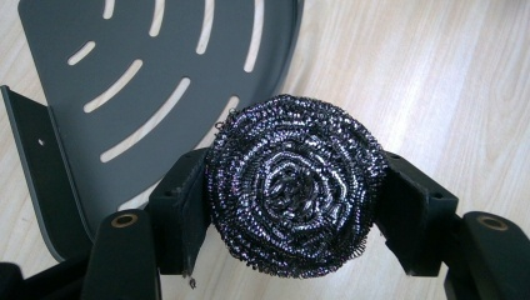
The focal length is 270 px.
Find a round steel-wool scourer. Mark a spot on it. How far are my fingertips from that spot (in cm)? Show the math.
Where the fingertips would meet: at (288, 168), depth ≈ 11.4 cm
Round steel-wool scourer: at (296, 165), depth ≈ 8.0 cm
Ahead = object depth − fingertip depth = 8.0 − 11.4 = -3.4 cm
Right of the fingertips ≈ 0.0 cm
Down from the fingertips ≈ -0.3 cm
Distance = √(ahead² + right² + down²) = √((-3.4)² + 0.0² + (-0.3)²) = 3.4 cm
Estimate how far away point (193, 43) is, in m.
0.214
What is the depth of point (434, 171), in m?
0.201
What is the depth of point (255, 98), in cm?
20.6
